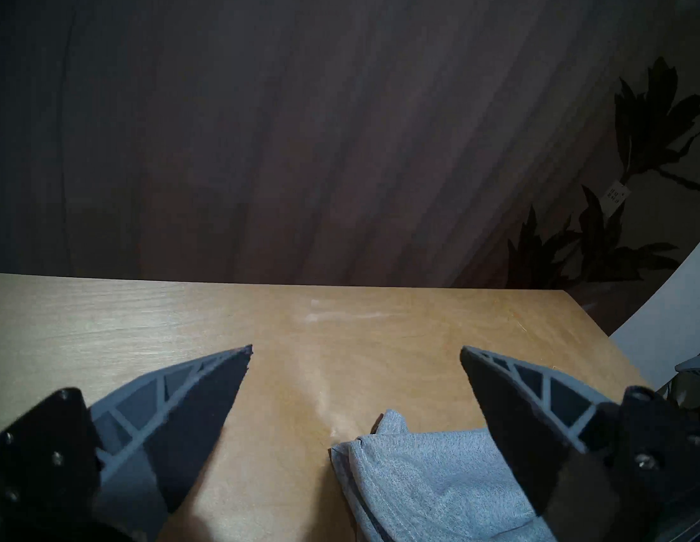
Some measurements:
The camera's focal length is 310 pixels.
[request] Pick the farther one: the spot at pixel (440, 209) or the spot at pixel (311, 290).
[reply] the spot at pixel (440, 209)
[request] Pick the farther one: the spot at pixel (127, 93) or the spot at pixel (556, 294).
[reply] the spot at pixel (556, 294)
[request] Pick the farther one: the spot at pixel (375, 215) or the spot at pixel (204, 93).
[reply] the spot at pixel (375, 215)
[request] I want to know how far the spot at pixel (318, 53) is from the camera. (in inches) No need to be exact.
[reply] 25 inches
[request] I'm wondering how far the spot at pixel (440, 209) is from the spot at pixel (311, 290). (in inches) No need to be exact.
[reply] 35 inches
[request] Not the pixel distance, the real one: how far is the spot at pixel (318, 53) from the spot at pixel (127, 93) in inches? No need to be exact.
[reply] 16 inches
